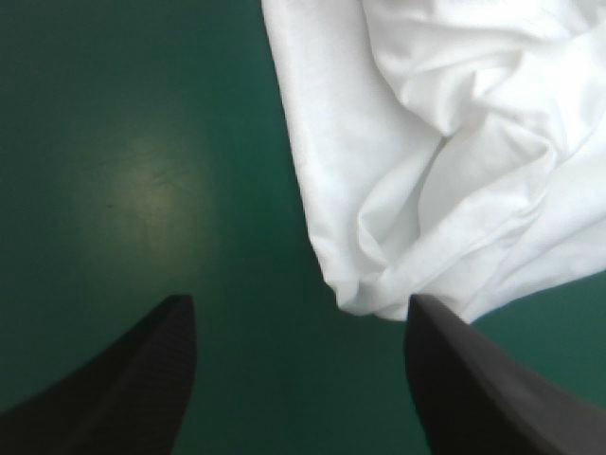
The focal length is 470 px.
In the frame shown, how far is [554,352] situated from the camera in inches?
7.72

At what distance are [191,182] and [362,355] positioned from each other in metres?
0.105

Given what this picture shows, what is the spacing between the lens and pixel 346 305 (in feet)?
0.615

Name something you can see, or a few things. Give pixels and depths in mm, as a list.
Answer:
- T-shirt [426, 142]: 185 mm

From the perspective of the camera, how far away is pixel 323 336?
205 mm

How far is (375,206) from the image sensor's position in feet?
0.625

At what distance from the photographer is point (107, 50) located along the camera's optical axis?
19.1cm

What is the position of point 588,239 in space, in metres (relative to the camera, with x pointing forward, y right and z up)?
(0.185, 0.113, -0.014)

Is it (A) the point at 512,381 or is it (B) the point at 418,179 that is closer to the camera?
(A) the point at 512,381

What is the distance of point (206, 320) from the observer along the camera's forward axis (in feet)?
0.687

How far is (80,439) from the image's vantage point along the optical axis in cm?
6.1

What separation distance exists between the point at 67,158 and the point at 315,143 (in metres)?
0.107

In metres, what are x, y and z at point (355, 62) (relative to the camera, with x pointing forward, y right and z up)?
(0.182, 0.022, 0.055)

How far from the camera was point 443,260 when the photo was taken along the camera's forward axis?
0.525ft

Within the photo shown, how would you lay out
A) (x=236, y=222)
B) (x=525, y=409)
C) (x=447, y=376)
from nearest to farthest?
(x=525, y=409)
(x=447, y=376)
(x=236, y=222)

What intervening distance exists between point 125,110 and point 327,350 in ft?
0.438
